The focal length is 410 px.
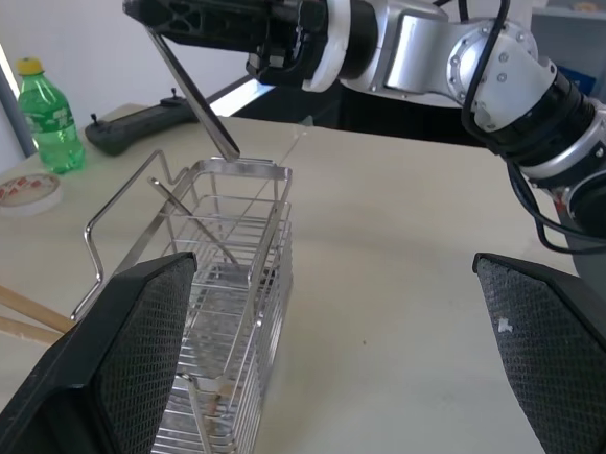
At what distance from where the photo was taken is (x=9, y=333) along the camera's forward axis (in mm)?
174

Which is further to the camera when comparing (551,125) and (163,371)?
(551,125)

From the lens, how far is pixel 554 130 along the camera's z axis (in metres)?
0.26

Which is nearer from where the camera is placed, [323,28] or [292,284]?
[323,28]

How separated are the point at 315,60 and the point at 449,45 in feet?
0.28

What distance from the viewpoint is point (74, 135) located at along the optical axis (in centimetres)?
59.5

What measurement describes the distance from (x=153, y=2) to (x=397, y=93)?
0.15 meters

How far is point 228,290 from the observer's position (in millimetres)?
374

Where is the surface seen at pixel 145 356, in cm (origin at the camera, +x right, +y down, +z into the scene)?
(-2.7, 2.3, 7.1)

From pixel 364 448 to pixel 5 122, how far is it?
0.87 metres

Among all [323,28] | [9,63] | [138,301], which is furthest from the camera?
[9,63]

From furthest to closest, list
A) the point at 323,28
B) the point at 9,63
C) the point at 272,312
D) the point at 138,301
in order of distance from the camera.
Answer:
the point at 9,63 > the point at 272,312 > the point at 323,28 > the point at 138,301

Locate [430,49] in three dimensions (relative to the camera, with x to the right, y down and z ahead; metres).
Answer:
(0.077, -0.107, 0.249)

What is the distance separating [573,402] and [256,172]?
0.889 ft

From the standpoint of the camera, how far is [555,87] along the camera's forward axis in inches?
9.94

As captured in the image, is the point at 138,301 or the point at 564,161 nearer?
the point at 138,301

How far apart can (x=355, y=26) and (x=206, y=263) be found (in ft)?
0.83

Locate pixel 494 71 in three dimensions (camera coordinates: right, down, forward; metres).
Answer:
(0.114, -0.093, 0.248)

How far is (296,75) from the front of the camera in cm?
24.3

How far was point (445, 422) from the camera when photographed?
0.30m

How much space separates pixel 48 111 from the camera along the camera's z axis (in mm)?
555

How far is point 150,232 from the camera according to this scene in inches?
9.73

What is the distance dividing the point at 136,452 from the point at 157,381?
1.2 centimetres
